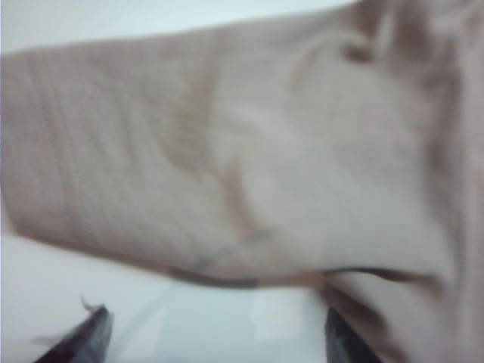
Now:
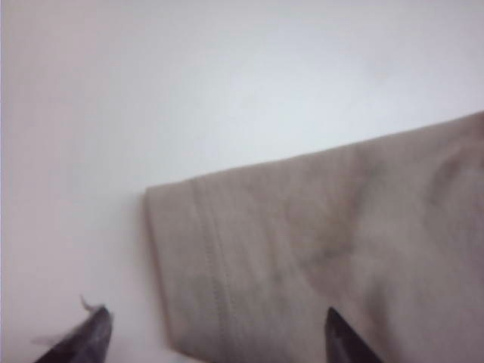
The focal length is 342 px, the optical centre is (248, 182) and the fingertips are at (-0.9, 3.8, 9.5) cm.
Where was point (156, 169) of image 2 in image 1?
out of view
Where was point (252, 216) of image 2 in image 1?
[102, 91]
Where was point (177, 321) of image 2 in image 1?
[13, 197]
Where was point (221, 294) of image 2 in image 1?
[65, 168]
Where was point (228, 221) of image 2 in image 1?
[72, 95]
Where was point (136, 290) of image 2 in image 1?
out of view
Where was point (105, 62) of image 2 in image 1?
out of view
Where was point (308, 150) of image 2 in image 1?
[165, 28]
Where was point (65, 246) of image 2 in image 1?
out of view
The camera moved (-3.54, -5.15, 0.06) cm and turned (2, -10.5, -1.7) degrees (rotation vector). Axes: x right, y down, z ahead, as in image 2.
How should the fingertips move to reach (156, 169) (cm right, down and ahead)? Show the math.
Match in image 1: out of view, so can't triangulate
Estimated depth ≈ 15.8 cm
Right of the camera = (x − centre x) × depth / focal length = (156 − 248) × 15.8 / 342 = -4.3 cm
Down from the camera = (y − centre y) × depth / focal length = (169 − 182) × 15.8 / 342 = -0.6 cm
From the fingertips = (right, down, depth) − fingertips = (-4.3, -0.6, 15.8) − (-0.9, 3.8, 9.5) = (-3.4, -4.4, 6.3) cm
Would the fingertips close on that exact spot? no
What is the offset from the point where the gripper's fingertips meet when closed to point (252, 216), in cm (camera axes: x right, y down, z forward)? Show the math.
Match in image 1: (102, 91)
Lens distortion: small
Corrected for the turn = (102, 91) rotated by (-2, 10.5, 1.7) degrees = (175, 105)
Disparity in y = 105 − 216 = -111 px
Pixels from centre = 105 − 182 = -77 px
Depth = (focal length × move down − pixels from centre × move ahead) / disparity = (342 × (-5.15) − (-77) × 0.06) / (-111) = (-1761.3 − (-4.62)) / (-111) = -1756.68 / (-111) = 15.8 cm
Right of the camera = (x − centre x) × depth / focal length = (252 − 248) × 15.8 / 342 = 0.2 cm
Down from the camera = (y − centre y) × depth / focal length = (216 − 182) × 15.8 / 342 = 1.6 cm
From the fingertips = (right, down, depth) − fingertips = (0.2, 1.6, 15.8) − (-0.9, 3.8, 9.5) = (1.1, -2.2, 6.3) cm
Would the fingertips close on that exact spot? no
